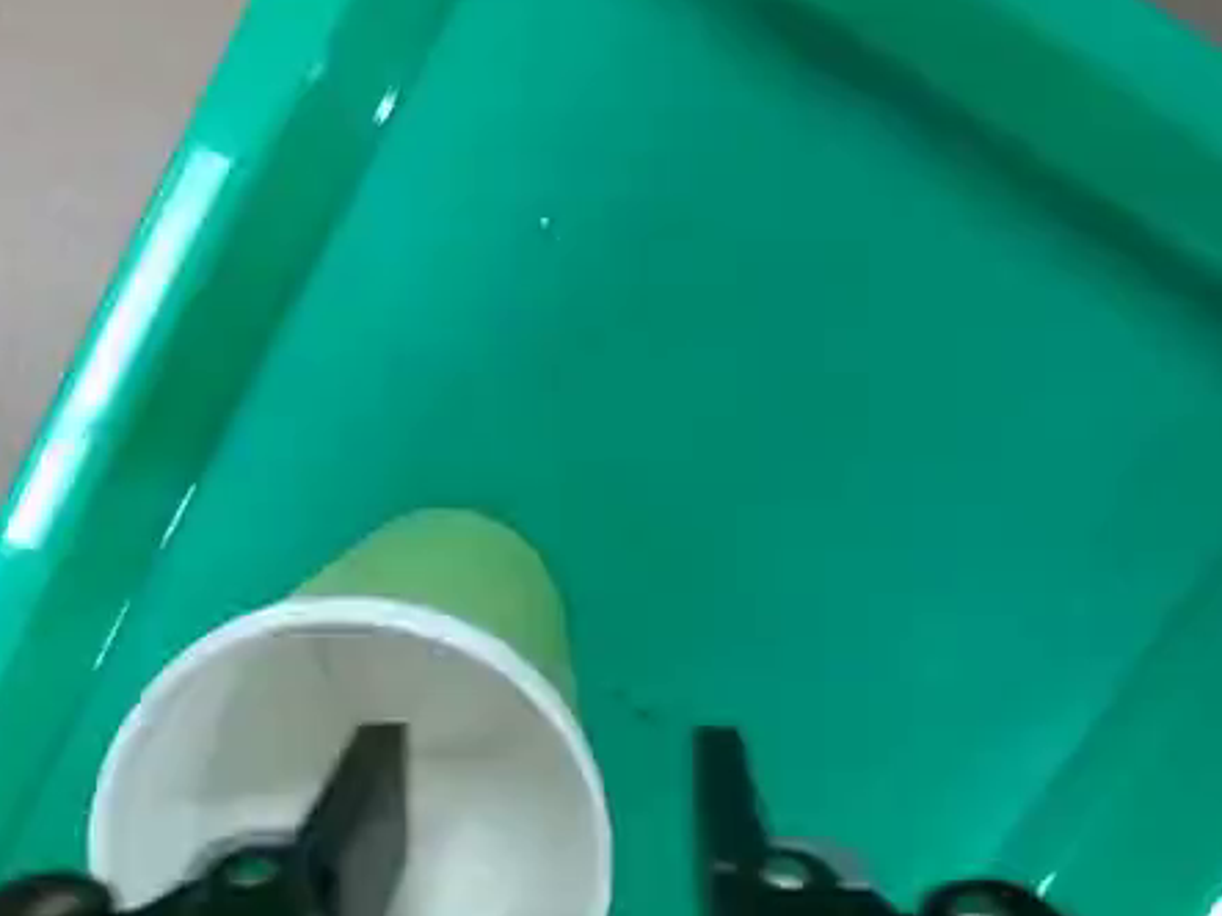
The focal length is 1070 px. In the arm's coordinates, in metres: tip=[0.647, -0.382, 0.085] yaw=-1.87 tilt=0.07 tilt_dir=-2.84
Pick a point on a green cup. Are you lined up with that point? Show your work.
Green cup: pixel (489, 859)
Spot straight below the gripper: (552, 779)
Offset right in the picture ≈ -0.011 m
Offset up in the picture ≈ -0.018 m
Picture right, in the arm's axes = (cos(yaw), sin(yaw)) = (cos(-1.87), sin(-1.87)) = (-0.295, -0.956)
Picture up, in the arm's axes = (-sin(yaw), cos(yaw)) = (0.956, -0.295)
Move = offset right × picture right + offset up × picture up = -0.011 × (-0.295, -0.956) + (-0.018) × (0.956, -0.295) = (-0.014, 0.016) m
Goal = tip + move = (0.647, -0.382) + (-0.014, 0.016) = (0.633, -0.366) m
Distance to move = √((-0.014)² + 0.016²) = 0.021 m
Lined up (within 0.02 m)? 0.021 ≥ 0.02, so no
